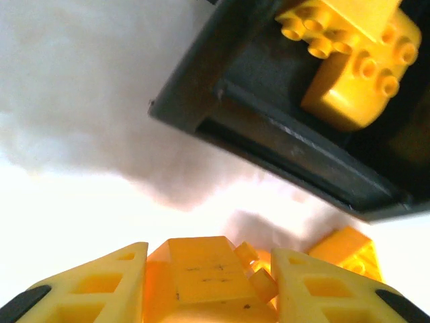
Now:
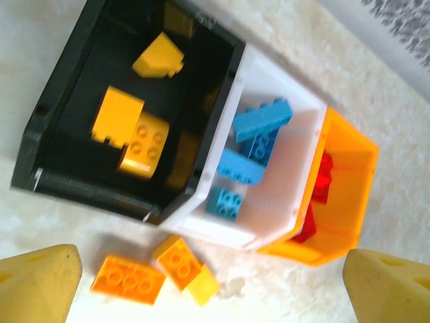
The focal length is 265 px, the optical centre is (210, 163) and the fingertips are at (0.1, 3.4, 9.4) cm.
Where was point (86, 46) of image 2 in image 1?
out of view
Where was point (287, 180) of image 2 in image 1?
out of view
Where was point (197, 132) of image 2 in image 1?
out of view
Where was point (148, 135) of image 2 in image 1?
[391, 40]
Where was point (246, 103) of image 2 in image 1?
out of view
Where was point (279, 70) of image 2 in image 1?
out of view
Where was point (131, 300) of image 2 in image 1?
out of view
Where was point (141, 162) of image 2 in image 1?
[362, 96]
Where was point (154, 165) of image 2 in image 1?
[380, 107]
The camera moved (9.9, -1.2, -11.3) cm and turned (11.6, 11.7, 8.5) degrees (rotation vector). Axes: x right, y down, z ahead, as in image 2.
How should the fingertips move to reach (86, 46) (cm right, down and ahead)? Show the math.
Same point in image 1: out of view, so can't triangulate
Depth by eye ≈ 18.3 cm
Right of the camera ≈ -8.7 cm
Down from the camera ≈ -8.2 cm
Offset = (right, down, depth) − fingertips = (-8.7, -8.2, 18.3) − (0.1, 3.4, 9.4) = (-8.8, -11.6, 8.9) cm
Between the fingers? no
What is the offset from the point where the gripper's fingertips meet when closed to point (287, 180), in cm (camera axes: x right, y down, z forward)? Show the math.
Same point in image 1: out of view, so can't triangulate
Depth by eye ≈ 29.0 cm
Right of the camera = (x − centre x) × depth ÷ focal length = (287 − 210) × 29.0 ÷ 265 = 8.4 cm
Down from the camera = (y − centre y) × depth ÷ focal length = (180 − 163) × 29.0 ÷ 265 = 1.9 cm
Offset = (right, down, depth) − fingertips = (8.4, 1.9, 29.0) − (0.1, 3.4, 9.4) = (8.3, -1.5, 19.6) cm
Between the fingers? no
